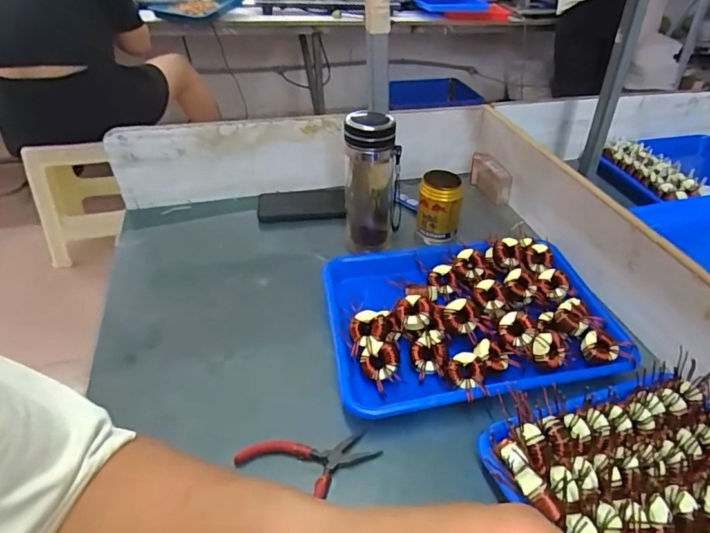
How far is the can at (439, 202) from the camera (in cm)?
73.4
